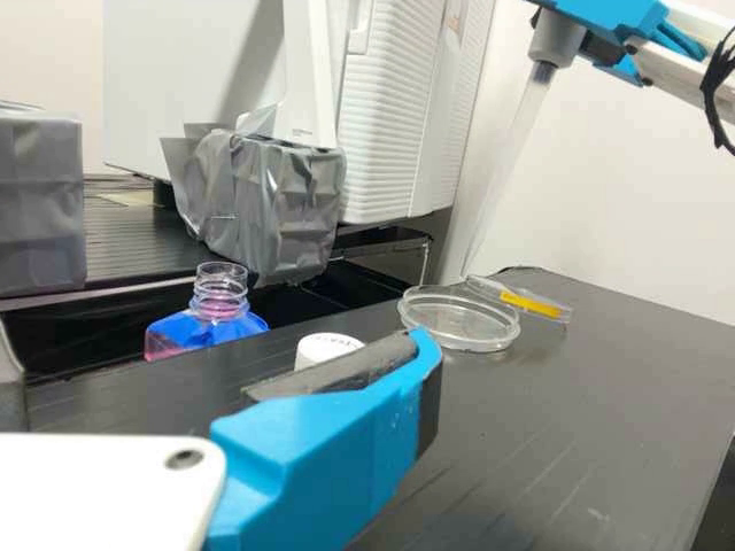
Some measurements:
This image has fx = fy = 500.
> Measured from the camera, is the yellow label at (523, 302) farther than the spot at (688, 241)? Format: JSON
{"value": false}
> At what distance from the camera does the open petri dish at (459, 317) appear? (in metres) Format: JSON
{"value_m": 0.404}
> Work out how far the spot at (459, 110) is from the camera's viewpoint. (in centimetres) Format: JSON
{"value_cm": 68.8}
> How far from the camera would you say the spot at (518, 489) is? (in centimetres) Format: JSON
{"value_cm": 21.7}
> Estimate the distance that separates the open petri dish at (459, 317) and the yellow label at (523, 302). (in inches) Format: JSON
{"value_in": 3.2}
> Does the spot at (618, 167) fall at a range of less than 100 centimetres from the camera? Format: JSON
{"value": true}
